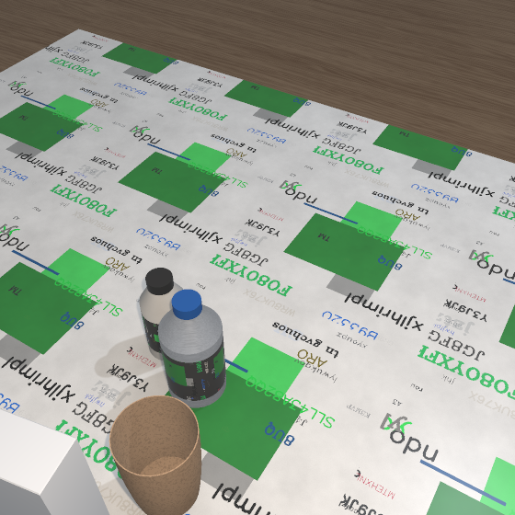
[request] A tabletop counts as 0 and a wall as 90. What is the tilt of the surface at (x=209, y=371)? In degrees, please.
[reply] 90 deg
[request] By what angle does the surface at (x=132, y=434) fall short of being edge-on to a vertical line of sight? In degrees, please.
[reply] 3 deg
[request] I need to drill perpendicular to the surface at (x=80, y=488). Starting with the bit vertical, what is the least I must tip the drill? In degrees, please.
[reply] 90 deg
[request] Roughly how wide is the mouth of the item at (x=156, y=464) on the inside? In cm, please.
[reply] 7.8 centimetres
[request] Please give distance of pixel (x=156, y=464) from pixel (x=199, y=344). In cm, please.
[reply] 13.9 centimetres
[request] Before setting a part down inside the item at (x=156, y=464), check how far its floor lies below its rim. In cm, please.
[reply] 10.6 centimetres
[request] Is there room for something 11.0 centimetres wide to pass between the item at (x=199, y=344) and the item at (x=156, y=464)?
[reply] nope
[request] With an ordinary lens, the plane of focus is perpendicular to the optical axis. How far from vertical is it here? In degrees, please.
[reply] 45 deg
